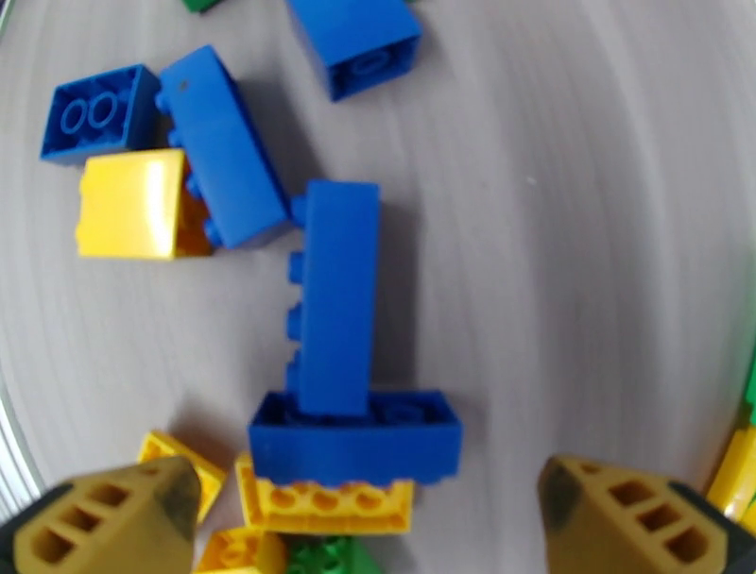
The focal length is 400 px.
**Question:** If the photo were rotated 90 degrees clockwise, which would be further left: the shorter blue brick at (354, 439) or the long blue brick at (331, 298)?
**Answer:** the shorter blue brick

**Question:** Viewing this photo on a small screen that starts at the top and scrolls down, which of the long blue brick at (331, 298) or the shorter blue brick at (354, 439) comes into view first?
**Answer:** the long blue brick

